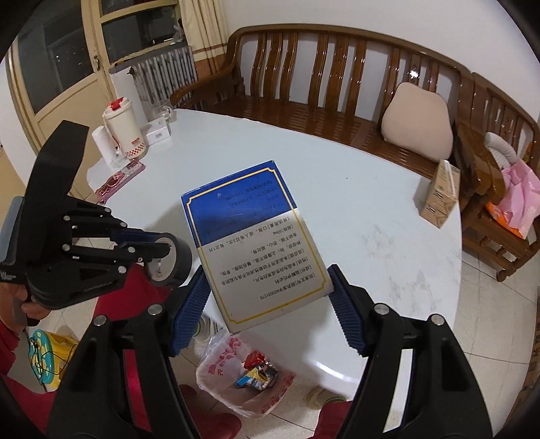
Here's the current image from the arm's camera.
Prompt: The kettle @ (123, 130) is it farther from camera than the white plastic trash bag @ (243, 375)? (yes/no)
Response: no

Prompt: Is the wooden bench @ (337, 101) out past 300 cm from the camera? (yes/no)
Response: no

